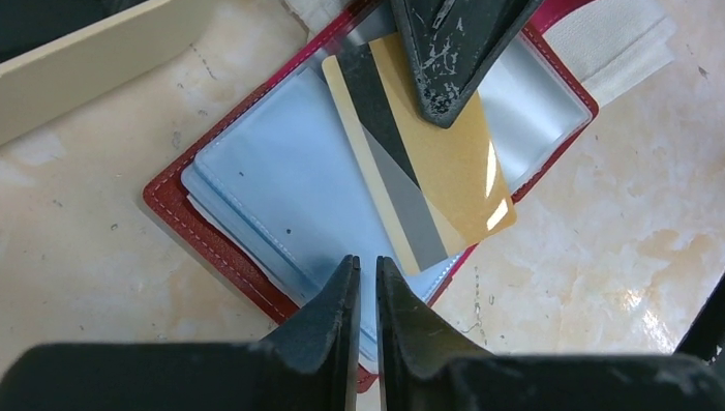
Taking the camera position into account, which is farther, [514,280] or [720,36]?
[720,36]

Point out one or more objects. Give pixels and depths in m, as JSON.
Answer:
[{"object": "table", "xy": [57, 262], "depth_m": 0.138}, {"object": "tan tray", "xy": [57, 76], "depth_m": 0.110}, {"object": "yellow card", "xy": [449, 184], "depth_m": 0.169}, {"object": "holder", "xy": [264, 184], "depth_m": 0.151}, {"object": "white cloth", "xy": [614, 45], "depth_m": 0.198}]

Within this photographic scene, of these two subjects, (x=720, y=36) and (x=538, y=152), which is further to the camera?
(x=720, y=36)

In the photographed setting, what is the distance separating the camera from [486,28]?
0.140 m

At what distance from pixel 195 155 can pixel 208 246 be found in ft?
0.097

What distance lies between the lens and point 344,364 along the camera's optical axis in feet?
0.336

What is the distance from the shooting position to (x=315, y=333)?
8.4 centimetres

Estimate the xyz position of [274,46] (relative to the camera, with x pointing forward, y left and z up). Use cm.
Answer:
(16.9, 3.3, 6.0)

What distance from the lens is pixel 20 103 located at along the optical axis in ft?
0.368

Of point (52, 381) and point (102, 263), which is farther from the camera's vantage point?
point (102, 263)

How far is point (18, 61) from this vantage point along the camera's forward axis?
0.315 feet

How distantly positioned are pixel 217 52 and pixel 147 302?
0.090 meters

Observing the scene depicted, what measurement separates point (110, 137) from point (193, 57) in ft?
0.130

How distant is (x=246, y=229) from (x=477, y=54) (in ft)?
0.308

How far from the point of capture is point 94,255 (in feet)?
0.465

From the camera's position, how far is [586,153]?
0.699 feet

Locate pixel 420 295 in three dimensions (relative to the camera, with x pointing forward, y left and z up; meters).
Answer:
(0.170, -0.022, -0.034)

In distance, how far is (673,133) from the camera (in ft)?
0.769
